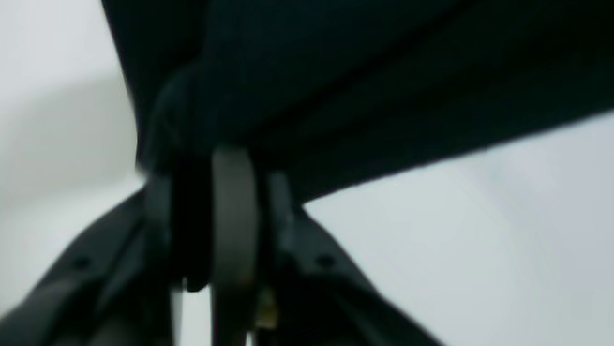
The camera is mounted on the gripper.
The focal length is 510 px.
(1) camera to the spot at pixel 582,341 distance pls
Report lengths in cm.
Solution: Approximately 22.1 centimeters.
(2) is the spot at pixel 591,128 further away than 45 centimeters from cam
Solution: no
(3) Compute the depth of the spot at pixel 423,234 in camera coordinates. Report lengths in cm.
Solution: Maybe 23.2 centimeters.
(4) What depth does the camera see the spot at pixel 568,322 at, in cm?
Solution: 22.1 centimeters.
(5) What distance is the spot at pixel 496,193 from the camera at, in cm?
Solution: Its depth is about 22.3 centimeters.
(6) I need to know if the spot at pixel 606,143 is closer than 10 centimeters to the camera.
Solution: no
